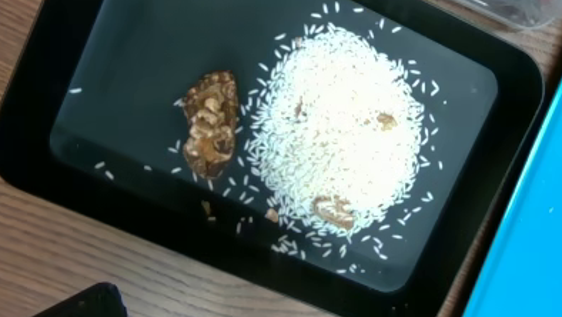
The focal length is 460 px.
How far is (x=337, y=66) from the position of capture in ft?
0.938

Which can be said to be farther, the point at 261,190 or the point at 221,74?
the point at 261,190

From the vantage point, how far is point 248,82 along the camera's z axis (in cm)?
29.1

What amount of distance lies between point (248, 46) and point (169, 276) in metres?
0.157

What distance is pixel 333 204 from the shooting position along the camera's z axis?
0.981ft

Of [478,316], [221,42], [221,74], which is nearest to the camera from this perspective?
[221,74]

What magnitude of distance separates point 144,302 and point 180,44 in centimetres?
16.8

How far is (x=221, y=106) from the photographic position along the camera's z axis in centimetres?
27.1

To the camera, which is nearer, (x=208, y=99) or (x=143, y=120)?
(x=208, y=99)

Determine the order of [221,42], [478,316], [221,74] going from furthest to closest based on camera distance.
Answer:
[478,316], [221,42], [221,74]

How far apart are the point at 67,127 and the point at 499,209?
0.926ft

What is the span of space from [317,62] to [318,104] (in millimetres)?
26

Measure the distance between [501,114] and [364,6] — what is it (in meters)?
0.111

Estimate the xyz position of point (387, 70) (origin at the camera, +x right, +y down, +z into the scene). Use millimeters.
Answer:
(67, -55, 285)

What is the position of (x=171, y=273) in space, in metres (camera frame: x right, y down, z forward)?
(-0.069, 0.075, 0.317)

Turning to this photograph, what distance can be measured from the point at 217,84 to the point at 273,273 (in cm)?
12.4

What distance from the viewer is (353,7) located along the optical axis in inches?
11.08

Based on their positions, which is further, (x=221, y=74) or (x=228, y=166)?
(x=228, y=166)

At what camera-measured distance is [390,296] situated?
310mm

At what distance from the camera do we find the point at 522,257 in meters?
0.301

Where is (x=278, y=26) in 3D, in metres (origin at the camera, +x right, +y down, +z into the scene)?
(-0.001, -0.081, 0.286)

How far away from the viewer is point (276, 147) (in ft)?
0.969

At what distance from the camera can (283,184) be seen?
0.982 ft
